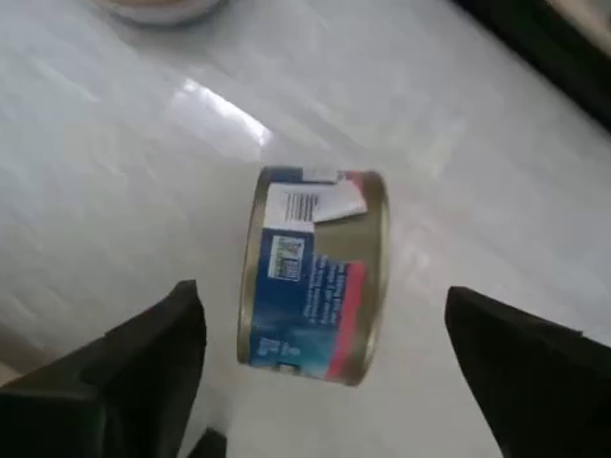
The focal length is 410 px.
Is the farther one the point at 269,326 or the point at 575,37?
the point at 575,37

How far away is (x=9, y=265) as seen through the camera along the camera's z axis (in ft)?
0.62

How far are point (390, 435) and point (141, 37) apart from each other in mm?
235

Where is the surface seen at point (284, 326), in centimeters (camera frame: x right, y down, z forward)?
(-0.6, 2.7, 11.5)

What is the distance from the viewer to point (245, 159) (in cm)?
19.8

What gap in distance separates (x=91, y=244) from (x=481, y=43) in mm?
214

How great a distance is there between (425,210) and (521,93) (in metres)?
0.08

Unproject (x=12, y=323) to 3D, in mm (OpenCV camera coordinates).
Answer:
(-141, 45, 191)

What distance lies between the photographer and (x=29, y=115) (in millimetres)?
184

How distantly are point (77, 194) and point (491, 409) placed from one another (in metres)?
0.19

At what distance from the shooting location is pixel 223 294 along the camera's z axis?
0.20m

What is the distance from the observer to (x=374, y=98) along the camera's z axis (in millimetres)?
203

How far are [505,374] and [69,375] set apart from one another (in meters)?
0.08

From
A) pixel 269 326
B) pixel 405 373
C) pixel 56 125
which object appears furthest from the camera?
pixel 405 373

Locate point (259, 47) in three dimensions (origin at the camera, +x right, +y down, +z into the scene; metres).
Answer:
(-0.022, -0.085, 0.194)

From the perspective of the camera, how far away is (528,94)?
212 millimetres

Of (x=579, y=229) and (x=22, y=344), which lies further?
(x=579, y=229)

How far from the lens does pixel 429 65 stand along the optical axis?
0.20m

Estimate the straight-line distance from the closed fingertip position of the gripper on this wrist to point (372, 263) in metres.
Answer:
0.02

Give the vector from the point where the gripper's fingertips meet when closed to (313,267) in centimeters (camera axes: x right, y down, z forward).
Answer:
(-0.5, -0.8, 0.4)

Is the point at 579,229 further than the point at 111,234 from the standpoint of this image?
Yes

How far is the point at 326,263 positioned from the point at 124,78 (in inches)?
5.52

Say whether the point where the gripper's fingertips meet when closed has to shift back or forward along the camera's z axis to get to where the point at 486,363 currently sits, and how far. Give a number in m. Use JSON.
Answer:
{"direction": "back", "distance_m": 0.021}

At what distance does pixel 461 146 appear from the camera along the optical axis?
0.690 feet

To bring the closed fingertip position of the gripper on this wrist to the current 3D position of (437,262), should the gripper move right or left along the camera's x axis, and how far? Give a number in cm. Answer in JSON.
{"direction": "right", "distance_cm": 6.1}

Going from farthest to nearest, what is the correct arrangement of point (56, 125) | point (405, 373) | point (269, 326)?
point (405, 373), point (56, 125), point (269, 326)

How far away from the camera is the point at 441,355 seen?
220mm
